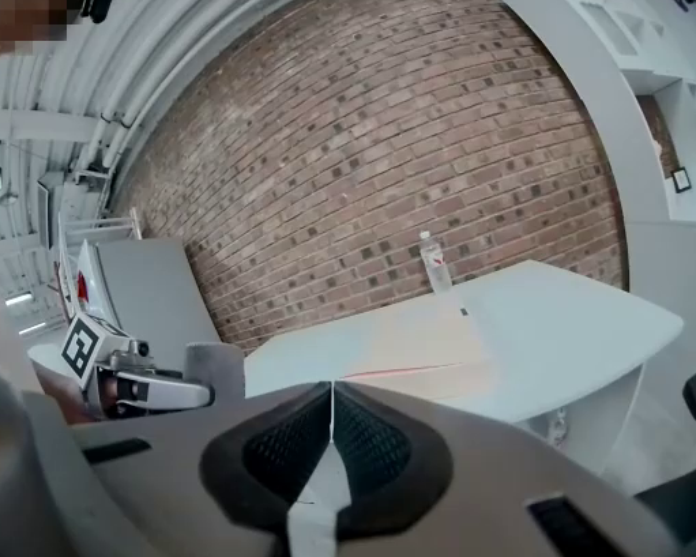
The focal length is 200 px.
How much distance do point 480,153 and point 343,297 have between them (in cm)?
80.0

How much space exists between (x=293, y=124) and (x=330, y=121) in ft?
0.582

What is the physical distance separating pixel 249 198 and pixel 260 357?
754mm

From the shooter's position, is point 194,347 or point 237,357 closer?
point 194,347

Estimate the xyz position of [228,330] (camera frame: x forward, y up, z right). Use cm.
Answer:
(113.6, -32.4, -74.2)

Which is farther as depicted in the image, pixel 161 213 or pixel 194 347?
pixel 161 213

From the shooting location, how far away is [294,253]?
91.2 cm

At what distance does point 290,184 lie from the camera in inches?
33.36

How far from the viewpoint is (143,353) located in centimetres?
17.9

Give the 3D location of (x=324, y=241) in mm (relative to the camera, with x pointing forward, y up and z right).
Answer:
(866, 158, -98)

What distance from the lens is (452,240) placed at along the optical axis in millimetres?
738

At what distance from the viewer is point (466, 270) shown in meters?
0.747

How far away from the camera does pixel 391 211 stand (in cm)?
77.4

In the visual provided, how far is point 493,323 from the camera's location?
0.419 m

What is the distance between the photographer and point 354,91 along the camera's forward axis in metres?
0.691

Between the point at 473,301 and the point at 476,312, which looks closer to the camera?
the point at 476,312

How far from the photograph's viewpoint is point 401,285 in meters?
0.824

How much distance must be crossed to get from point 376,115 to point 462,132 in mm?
339

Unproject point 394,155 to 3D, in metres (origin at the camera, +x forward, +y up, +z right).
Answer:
(0.723, 0.471, 0.184)

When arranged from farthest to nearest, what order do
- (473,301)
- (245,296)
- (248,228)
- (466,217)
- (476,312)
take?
(245,296)
(248,228)
(466,217)
(473,301)
(476,312)

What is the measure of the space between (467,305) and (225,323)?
1.263 metres

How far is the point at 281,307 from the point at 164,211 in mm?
1154

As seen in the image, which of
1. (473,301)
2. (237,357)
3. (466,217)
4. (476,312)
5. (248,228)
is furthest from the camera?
(248,228)
